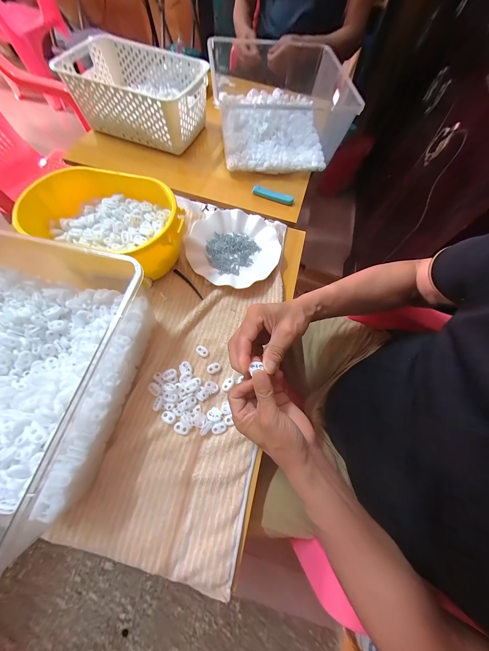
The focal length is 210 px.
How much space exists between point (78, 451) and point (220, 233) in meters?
0.422

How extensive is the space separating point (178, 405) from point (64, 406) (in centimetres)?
13.6

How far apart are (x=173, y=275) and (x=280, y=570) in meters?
0.990

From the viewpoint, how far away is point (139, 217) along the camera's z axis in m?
0.366

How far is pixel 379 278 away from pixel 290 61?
0.892 meters

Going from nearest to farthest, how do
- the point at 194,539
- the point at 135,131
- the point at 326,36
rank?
the point at 194,539 → the point at 135,131 → the point at 326,36

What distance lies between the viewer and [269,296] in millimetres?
402

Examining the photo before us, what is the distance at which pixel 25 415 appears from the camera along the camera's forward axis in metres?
0.251

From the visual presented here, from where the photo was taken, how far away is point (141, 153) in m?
0.535

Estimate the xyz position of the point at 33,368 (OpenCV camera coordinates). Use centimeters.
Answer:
(-29.8, 6.0, 29.6)

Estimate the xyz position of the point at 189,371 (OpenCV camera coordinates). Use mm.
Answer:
(-87, 74, 333)

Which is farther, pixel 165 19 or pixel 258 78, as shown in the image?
pixel 165 19

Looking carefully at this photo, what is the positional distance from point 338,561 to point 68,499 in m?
0.296

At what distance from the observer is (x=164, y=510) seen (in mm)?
273

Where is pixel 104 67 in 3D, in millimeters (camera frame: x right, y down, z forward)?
(-369, -683, 553)

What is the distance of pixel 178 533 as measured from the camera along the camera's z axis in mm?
264

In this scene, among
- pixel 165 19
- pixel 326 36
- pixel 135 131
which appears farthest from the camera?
pixel 165 19

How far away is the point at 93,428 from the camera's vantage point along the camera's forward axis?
0.817 ft

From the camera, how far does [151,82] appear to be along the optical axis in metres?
0.569

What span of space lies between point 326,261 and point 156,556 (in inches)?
56.72

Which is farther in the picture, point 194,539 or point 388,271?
point 388,271

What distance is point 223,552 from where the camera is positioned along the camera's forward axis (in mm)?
254

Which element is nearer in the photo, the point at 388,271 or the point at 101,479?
the point at 101,479
